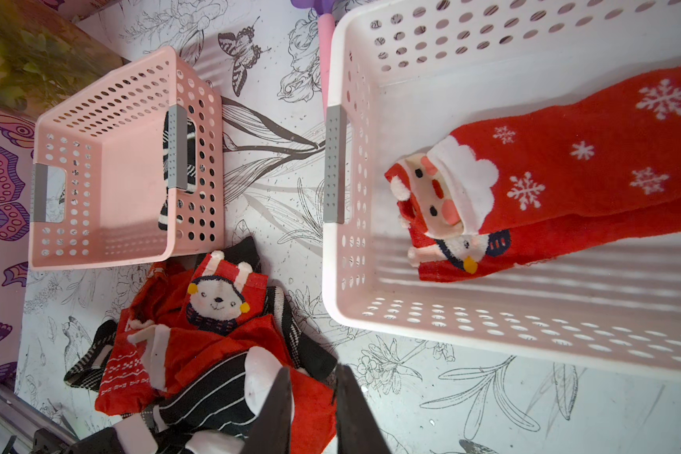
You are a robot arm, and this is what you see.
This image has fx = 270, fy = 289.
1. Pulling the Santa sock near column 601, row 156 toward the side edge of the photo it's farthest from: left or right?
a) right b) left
b
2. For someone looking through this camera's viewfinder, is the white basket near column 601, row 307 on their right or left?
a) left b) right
b
